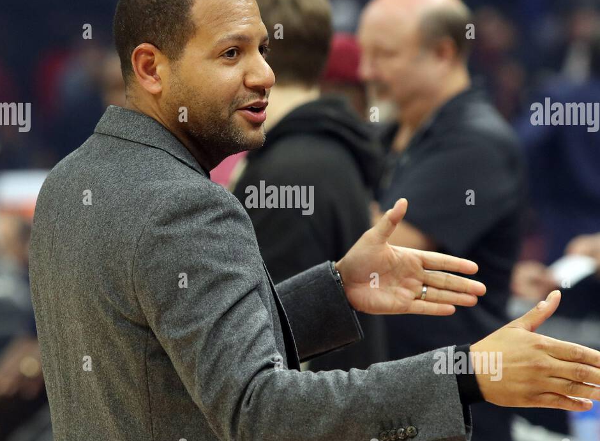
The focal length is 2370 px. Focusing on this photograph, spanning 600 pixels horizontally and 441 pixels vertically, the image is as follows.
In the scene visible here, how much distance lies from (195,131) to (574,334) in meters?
6.06

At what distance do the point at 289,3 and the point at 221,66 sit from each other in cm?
229

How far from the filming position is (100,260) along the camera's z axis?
3287mm

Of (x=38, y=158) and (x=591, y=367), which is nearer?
(x=591, y=367)

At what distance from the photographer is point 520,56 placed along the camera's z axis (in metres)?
18.1

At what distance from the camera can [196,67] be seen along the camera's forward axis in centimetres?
357

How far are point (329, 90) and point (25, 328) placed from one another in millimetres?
3403

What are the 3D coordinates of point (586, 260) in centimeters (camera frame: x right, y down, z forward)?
(94, 13, 773)

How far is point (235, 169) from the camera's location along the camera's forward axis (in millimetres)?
6124

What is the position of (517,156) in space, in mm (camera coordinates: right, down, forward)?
(631, -185, 6881)

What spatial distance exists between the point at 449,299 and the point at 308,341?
0.35 metres

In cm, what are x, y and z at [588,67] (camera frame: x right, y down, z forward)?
(133, -70, 1095)

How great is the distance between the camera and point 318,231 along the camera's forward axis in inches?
213

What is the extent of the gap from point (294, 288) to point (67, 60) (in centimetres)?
1505

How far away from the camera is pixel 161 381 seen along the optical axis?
332 cm

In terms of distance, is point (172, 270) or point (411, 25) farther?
point (411, 25)

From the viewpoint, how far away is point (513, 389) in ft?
10.2

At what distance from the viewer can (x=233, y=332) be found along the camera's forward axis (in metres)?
3.13

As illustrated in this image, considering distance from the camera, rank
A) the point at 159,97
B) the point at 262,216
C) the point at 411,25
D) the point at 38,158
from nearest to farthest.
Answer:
1. the point at 159,97
2. the point at 262,216
3. the point at 411,25
4. the point at 38,158

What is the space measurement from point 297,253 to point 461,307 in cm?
141

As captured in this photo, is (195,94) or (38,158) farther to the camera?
(38,158)

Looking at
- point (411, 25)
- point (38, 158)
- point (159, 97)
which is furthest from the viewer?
point (38, 158)

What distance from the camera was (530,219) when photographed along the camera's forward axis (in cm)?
1583
